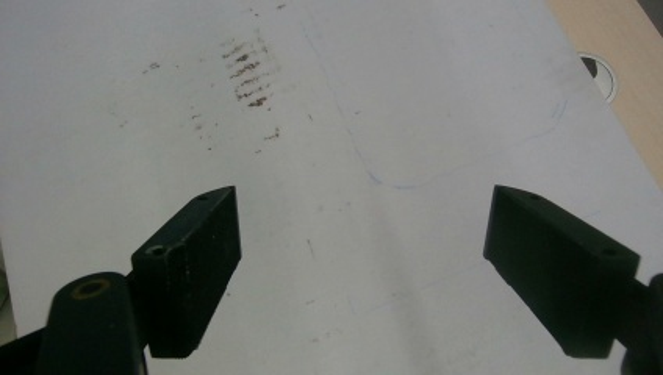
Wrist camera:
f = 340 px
- depth reading for pixel (451,335): 24.3 centimeters
- pixel (213,207) depth value: 8.6 centimeters
- camera depth of pixel (587,67): 29.7 centimeters
